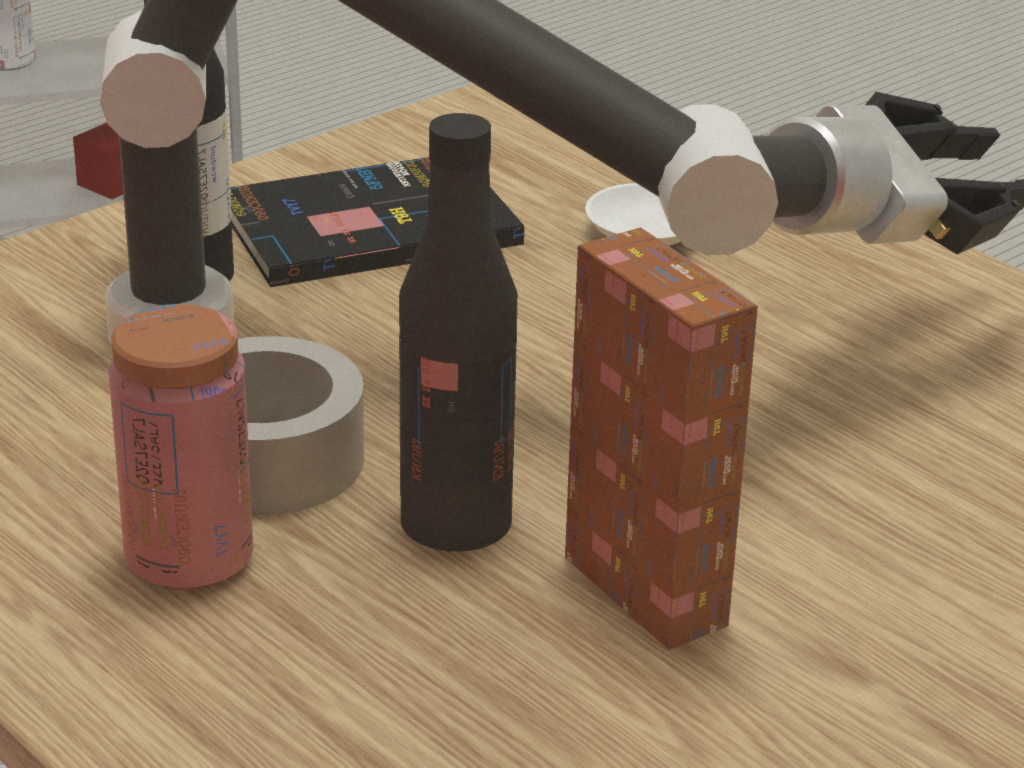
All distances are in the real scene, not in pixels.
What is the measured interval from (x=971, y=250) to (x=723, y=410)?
19.27 inches

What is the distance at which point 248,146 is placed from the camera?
12.306 feet

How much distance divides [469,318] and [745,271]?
15.27 inches

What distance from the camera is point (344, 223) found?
144.6cm

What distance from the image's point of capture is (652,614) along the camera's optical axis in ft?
3.587

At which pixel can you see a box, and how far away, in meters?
[657, 433], 1.044 meters

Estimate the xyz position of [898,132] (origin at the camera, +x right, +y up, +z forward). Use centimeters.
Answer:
(22.2, 14.4, 126.2)

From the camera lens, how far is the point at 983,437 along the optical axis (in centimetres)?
126.5

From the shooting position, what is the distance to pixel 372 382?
1.303 meters

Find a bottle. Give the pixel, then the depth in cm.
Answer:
(457,354), 109.6 cm

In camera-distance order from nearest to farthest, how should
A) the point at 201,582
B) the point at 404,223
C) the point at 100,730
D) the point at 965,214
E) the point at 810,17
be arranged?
the point at 100,730 → the point at 201,582 → the point at 965,214 → the point at 404,223 → the point at 810,17

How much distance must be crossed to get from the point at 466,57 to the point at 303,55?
9.789 ft

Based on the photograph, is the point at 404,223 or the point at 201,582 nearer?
the point at 201,582

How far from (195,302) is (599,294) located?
344 millimetres

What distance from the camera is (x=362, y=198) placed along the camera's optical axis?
4.850 feet

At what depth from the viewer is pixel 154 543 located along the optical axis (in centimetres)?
110.5

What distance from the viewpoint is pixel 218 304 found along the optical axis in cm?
131.2

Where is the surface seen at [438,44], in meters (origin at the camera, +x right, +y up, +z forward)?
(-0.039, 0.180, 1.169)

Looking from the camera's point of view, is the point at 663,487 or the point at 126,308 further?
the point at 126,308
